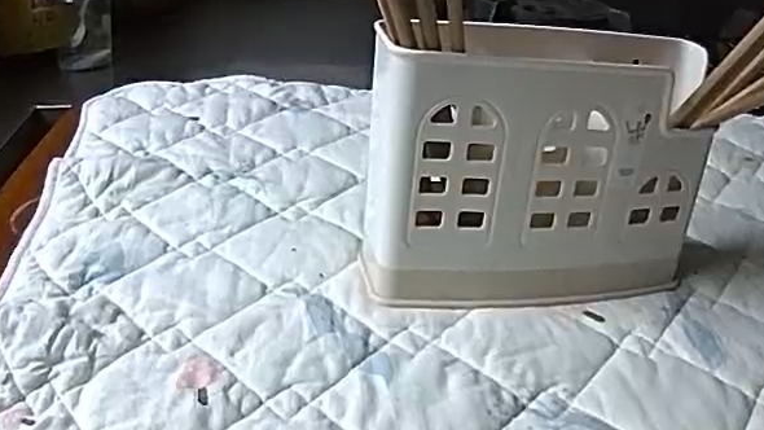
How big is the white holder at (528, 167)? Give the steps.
True span ~ 15.7 cm
Opposite edges: (530, 304), (547, 27)
Span in pixels = sqrt((547 - 530)**2 + (304 - 27)**2) = 278 px
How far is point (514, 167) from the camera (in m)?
0.403
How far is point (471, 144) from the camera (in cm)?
39.1
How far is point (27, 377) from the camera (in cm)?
35.0
